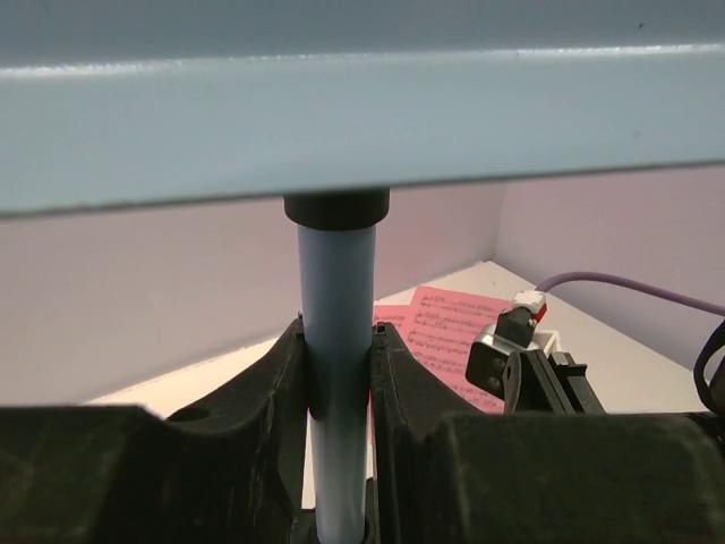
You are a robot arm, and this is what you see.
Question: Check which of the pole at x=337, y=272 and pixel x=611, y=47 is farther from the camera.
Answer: pole at x=337, y=272

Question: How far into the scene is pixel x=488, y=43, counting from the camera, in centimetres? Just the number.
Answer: 8.0

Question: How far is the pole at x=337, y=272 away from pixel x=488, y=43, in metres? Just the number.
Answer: 0.059

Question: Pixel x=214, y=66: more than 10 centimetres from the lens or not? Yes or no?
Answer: No.

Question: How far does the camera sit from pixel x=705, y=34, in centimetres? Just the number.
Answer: 8.4

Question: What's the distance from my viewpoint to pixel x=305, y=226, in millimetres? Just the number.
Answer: 105

